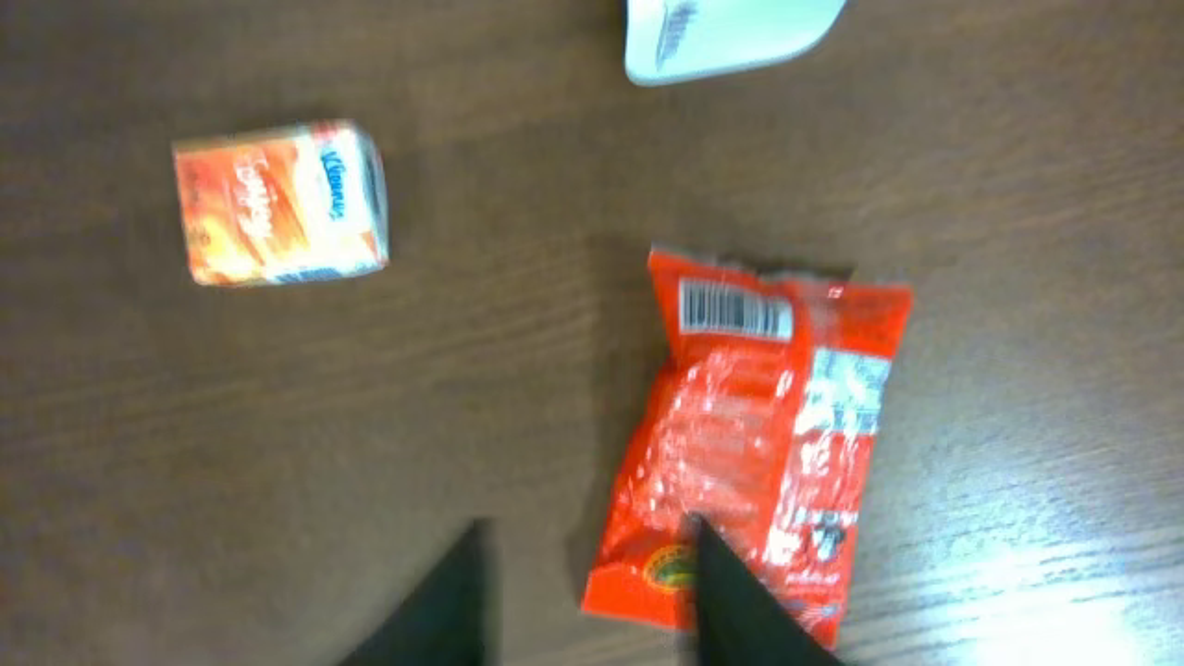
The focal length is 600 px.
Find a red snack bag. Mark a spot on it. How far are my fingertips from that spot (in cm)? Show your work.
Where the fingertips would meet: at (587, 546), depth: about 9.5 cm
Red snack bag: at (750, 446), depth: about 23.2 cm
Forward = object depth - fingertip depth = 23.2 - 9.5 = 13.7 cm
Right of the fingertips: about 6.2 cm
Down from the fingertips: about 1.0 cm
Straight-line distance = sqrt(forward^2 + right^2 + down^2) = sqrt(13.7^2 + 6.2^2 + 1.0^2) = 15.1 cm
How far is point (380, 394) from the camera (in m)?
0.263
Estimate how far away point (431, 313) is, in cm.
26.4
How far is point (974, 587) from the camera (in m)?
0.272
